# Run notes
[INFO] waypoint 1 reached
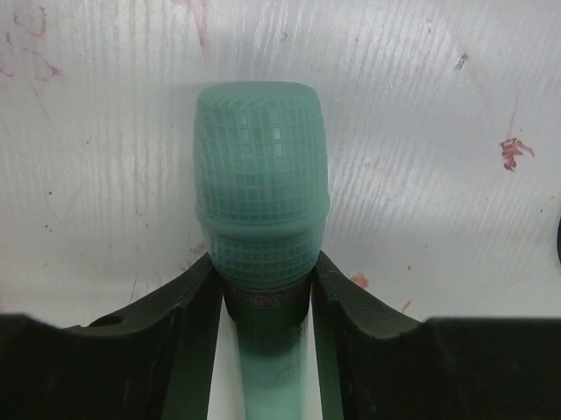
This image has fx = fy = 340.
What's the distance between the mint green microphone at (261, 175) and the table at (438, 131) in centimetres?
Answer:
Around 9.0 centimetres.
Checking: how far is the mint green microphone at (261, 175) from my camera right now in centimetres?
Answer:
Around 9.6 centimetres.
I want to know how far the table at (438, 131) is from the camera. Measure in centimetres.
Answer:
Around 14.4 centimetres.
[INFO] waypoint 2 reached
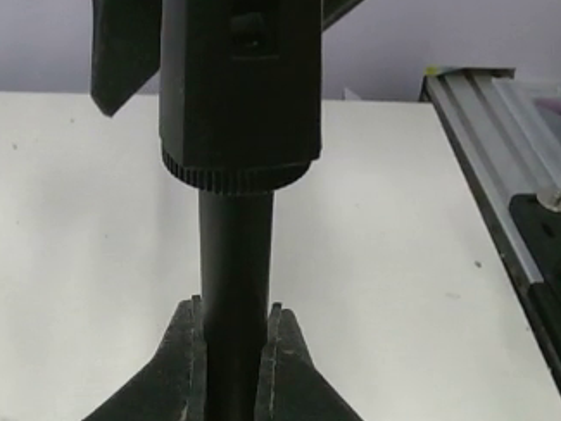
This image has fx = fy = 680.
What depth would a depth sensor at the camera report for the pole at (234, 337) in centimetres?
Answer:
Around 11.0 centimetres.
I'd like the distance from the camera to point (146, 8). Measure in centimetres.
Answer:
Around 31.4 centimetres.
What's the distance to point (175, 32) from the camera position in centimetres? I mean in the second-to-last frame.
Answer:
Around 11.8 centimetres.
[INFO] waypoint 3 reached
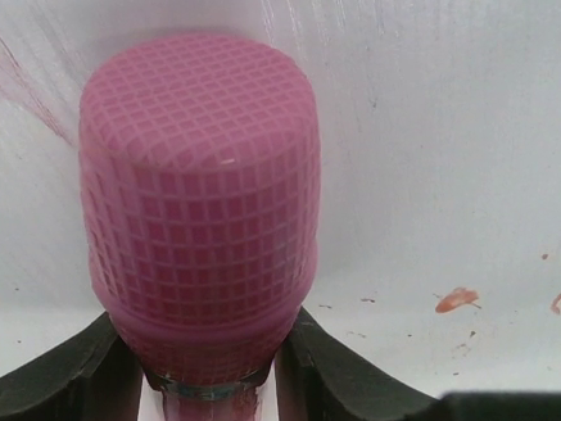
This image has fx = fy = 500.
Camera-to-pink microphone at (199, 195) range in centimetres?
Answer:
Around 6.8 centimetres.
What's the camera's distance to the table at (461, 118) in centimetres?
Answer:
Around 11.6 centimetres.
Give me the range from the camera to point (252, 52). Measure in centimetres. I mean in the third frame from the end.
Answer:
Around 12.3 centimetres.
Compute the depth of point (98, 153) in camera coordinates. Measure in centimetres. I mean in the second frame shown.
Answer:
Around 54.4 centimetres.
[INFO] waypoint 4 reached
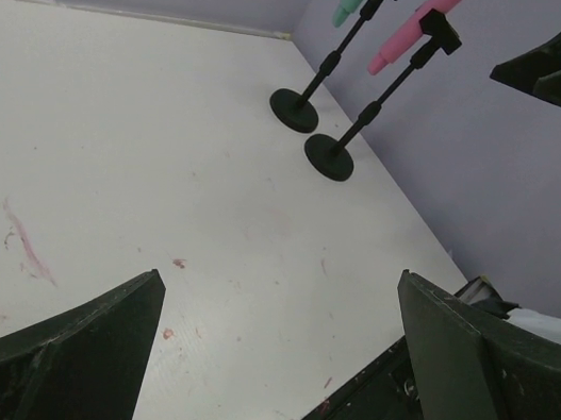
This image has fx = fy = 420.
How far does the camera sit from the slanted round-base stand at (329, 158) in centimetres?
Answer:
Around 80.3 centimetres.
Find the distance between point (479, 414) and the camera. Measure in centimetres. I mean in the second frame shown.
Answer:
Around 37.0 centimetres.
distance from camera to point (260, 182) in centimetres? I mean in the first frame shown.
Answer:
Around 9.7 centimetres.
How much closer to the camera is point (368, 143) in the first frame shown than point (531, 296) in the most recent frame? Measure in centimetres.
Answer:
66.2 centimetres.
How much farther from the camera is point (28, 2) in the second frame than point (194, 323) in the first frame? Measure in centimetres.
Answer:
50.8 centimetres.
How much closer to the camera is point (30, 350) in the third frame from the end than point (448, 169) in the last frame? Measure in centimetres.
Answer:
48.6 centimetres.
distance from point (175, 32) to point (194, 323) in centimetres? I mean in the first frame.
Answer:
Around 9.7 centimetres.
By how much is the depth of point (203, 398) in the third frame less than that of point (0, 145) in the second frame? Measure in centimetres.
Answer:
43.1 centimetres.
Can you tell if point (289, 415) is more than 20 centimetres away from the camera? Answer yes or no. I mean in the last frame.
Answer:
Yes.
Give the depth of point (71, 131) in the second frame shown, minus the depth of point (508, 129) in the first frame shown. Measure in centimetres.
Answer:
41.7 centimetres.
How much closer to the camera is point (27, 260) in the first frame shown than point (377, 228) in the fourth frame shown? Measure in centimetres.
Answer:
63.1 centimetres.
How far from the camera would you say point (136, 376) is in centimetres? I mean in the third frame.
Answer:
Around 11.2 centimetres.
